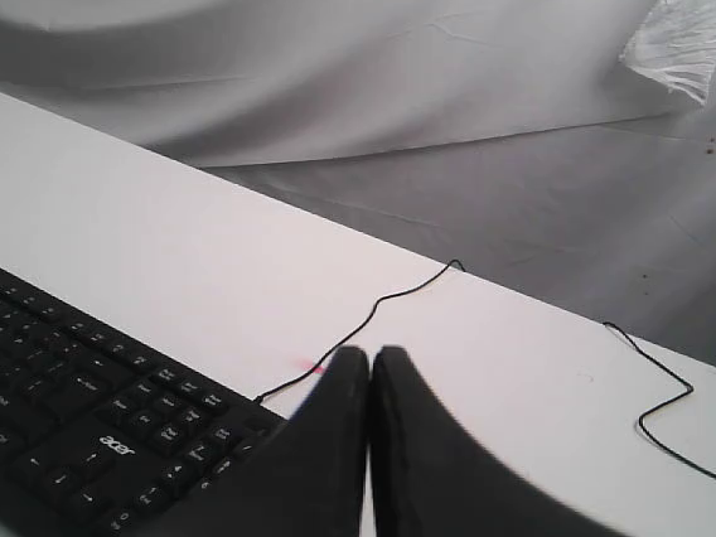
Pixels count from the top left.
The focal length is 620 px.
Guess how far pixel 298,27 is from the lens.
around 122.7 cm
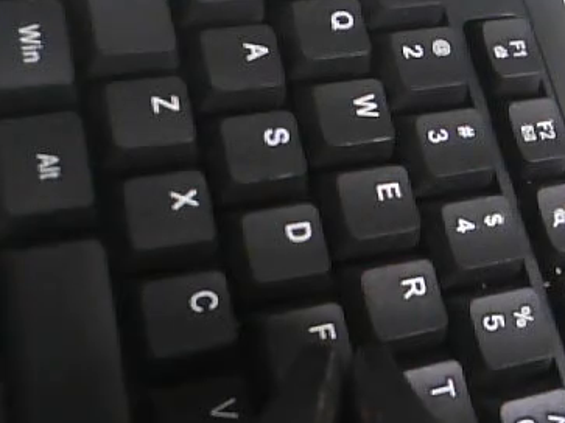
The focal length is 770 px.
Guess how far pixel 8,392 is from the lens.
around 12.6 cm
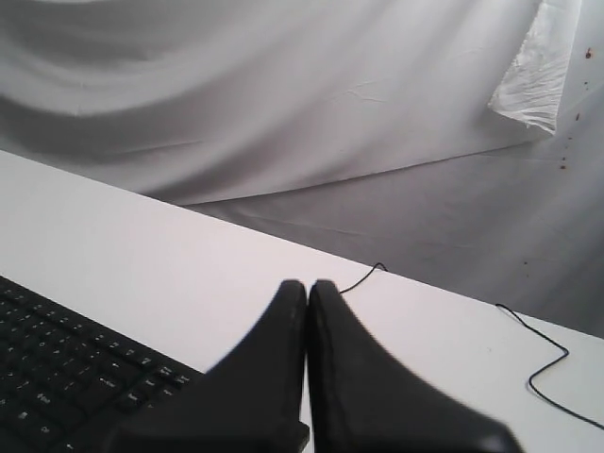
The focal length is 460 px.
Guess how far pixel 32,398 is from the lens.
around 36.0 cm
